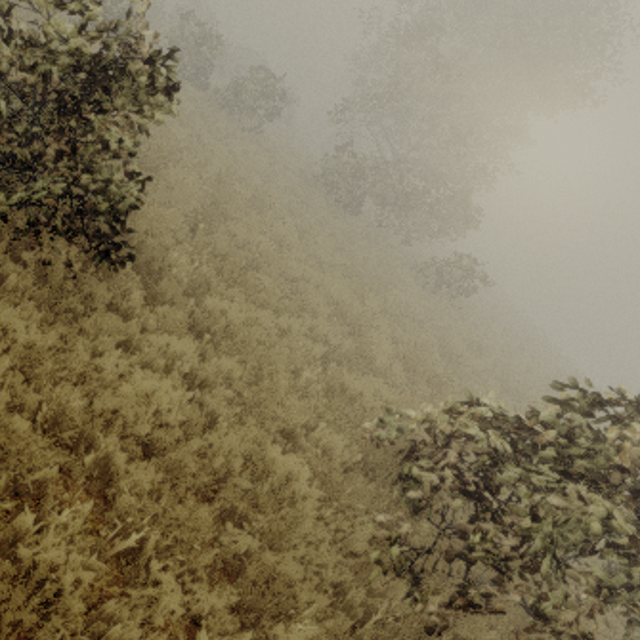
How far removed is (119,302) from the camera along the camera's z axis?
659 centimetres

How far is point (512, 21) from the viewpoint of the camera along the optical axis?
2515 cm

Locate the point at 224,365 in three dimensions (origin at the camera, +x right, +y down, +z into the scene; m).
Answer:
(-1.12, 0.49, 6.93)

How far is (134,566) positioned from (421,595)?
122 inches

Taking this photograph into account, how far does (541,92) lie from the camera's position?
85.9 feet

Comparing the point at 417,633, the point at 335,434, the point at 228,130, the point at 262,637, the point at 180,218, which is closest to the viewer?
the point at 262,637

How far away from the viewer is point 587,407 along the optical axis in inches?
253

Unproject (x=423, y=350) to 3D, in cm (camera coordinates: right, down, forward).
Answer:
(212, 58, 1431)

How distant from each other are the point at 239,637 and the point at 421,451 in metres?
3.66

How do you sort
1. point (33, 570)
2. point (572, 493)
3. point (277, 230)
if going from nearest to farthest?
point (33, 570) → point (572, 493) → point (277, 230)

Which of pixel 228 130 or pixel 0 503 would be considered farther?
pixel 228 130

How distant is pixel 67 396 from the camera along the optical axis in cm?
458

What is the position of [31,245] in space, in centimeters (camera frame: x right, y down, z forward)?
(-295, -76, 578)

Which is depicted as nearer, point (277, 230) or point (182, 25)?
point (277, 230)

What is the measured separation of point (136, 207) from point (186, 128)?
11.4 meters

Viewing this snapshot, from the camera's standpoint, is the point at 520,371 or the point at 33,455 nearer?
the point at 33,455

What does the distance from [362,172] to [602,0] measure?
10.9 metres

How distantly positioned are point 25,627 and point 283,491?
3067mm

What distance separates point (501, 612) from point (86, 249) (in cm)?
484

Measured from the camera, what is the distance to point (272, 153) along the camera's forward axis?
81.9ft

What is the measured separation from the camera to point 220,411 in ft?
21.2

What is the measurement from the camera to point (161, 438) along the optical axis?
5414mm

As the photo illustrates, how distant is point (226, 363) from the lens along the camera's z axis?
693 centimetres
